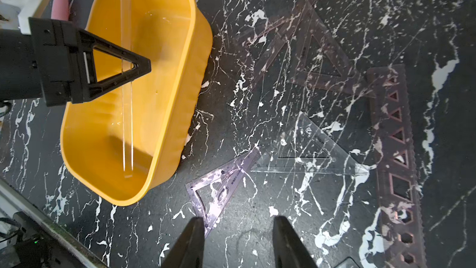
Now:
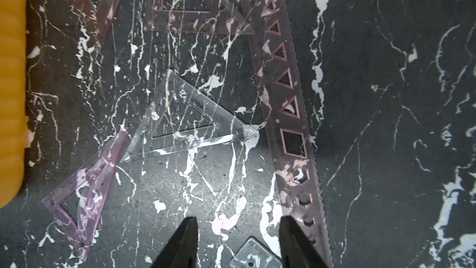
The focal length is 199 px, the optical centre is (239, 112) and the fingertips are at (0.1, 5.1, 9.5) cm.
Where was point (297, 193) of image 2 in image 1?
[399, 230]
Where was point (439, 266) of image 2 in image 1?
out of view
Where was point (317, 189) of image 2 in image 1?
[420, 232]
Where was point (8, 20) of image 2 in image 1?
[202, 63]
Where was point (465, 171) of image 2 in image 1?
out of view
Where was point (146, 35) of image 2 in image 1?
[287, 85]
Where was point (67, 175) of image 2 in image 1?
[207, 171]
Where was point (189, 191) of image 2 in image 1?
[300, 205]
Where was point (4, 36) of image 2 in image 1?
[197, 73]
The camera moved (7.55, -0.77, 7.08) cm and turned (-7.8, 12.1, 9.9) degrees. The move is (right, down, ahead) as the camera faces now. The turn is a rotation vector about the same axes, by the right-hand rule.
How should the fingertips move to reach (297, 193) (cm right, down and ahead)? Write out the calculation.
Same point in image 1: (399, 230)
Lens distortion: small
Corrected for the turn = (399, 230) rotated by (7.8, -12.1, -9.9) degrees = (345, 163)
Shift in x = 345 - 297 = 48 px
Pixels from centre = 345 - 239 = 106 px
Depth = (focal length * move right - pixels from centre * move ahead) / shift = (199 * 7.55 - 106 * 7.08) / 48 = (1502.45 - 750.48) / 48 = 751.97 / 48 = 15.7 cm
Right of the camera ~ 4.5 cm
Down from the camera ~ 5.9 cm
Offset = (right, down, depth) - fingertips = (4.5, 5.9, 15.7) - (0.1, 5.1, 9.5) = (4.4, 0.8, 6.2) cm
Between the fingers? no
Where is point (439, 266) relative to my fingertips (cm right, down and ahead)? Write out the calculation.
Same point in image 1: out of view, so can't triangulate
Estimated depth ~ 14.7 cm
Right of the camera ~ 14.9 cm
Down from the camera ~ 10.6 cm
Offset = (right, down, depth) - fingertips = (14.9, 10.6, 14.7) - (0.1, 5.1, 9.5) = (14.8, 5.5, 5.2) cm
Between the fingers? no
